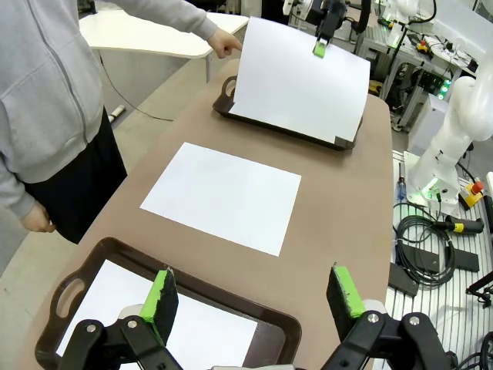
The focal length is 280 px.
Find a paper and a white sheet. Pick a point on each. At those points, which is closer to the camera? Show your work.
Paper: at (236, 200), depth ≈ 57.6 cm
White sheet: at (209, 337), depth ≈ 40.2 cm
Comparison: 40.2 < 57.6
Closer to the camera: white sheet
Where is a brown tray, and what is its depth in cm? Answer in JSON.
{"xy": [276, 339], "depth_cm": 40.6}
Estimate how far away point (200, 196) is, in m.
0.576
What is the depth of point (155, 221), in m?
0.532
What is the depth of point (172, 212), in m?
0.547
